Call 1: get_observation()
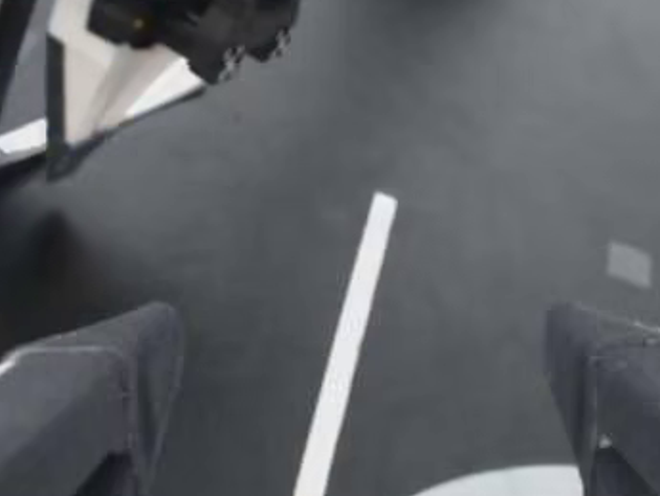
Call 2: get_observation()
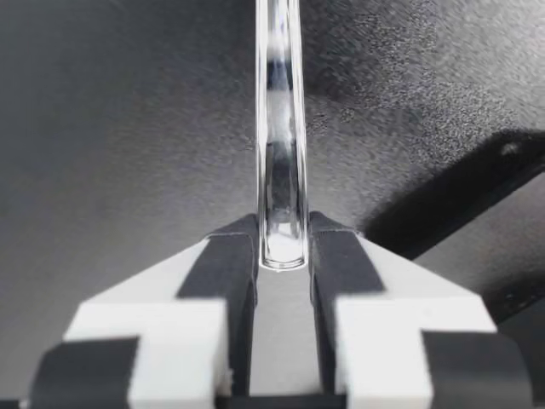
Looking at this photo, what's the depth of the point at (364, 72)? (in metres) 0.182
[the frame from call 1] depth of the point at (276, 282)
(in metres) 0.444
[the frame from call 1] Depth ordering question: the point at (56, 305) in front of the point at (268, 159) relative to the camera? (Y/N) Y
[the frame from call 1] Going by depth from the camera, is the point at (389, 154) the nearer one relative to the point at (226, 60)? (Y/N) N
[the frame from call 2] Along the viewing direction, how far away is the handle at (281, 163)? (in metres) 0.136
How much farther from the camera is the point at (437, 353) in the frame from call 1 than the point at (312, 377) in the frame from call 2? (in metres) 0.197
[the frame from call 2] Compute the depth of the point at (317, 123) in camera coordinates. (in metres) 0.192
